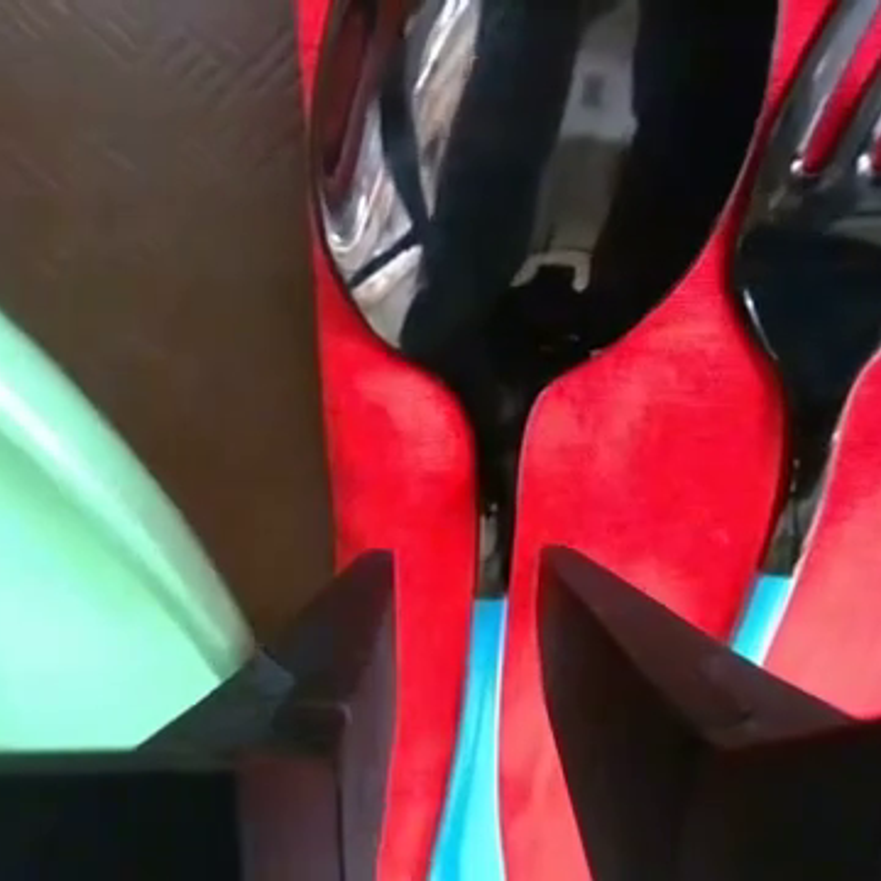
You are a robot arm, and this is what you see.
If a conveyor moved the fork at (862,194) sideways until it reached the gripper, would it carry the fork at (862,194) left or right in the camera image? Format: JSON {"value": "left"}
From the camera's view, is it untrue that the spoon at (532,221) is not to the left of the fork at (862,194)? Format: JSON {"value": "yes"}
